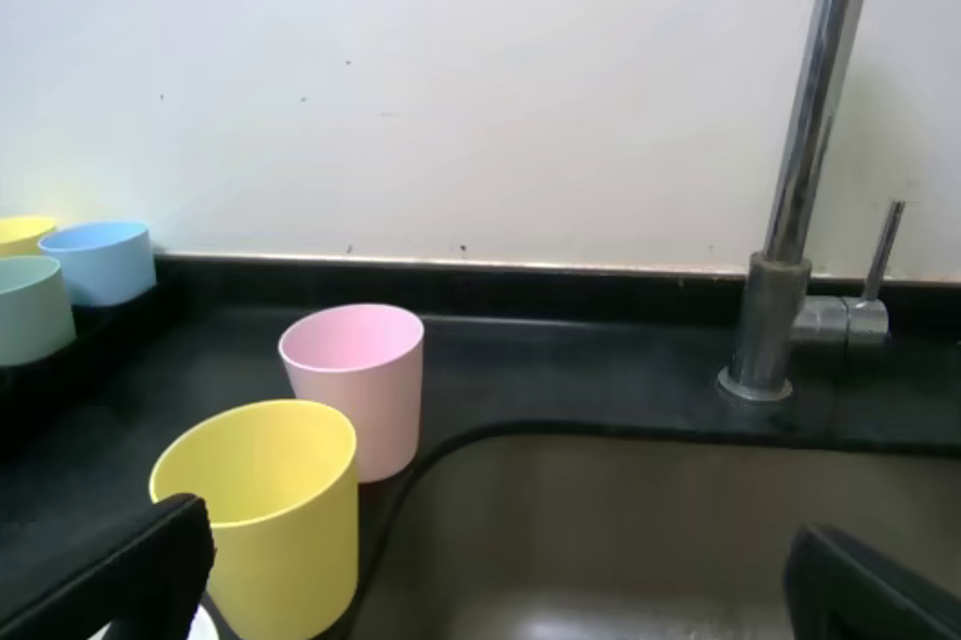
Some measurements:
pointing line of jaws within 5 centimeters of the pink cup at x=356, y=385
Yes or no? No
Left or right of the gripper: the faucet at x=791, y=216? For the faucet at x=791, y=216, it's right.
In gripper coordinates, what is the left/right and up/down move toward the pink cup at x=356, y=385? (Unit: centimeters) You'd move 7.5 centimeters left and 8.9 centimeters down.
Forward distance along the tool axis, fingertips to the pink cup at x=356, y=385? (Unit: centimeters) The pink cup at x=356, y=385 is 18.0 centimeters ahead.
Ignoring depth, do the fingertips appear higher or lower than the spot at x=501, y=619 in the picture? The fingertips are higher in the picture.
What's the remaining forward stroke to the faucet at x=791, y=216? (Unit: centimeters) 28.2 centimeters more.
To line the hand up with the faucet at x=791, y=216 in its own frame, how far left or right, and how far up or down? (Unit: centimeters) It's 17.2 centimeters right and 3.2 centimeters down.
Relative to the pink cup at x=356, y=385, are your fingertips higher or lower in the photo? The fingertips are lower in the photo.
